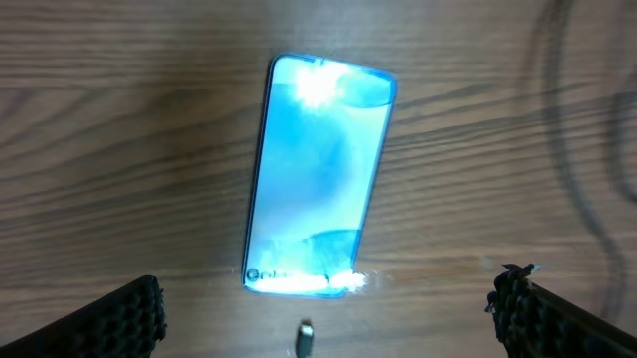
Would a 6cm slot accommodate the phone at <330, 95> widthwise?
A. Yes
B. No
B.

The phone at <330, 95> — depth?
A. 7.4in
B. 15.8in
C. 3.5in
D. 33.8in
A.

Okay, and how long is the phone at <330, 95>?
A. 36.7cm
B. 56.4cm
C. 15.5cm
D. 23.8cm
C.

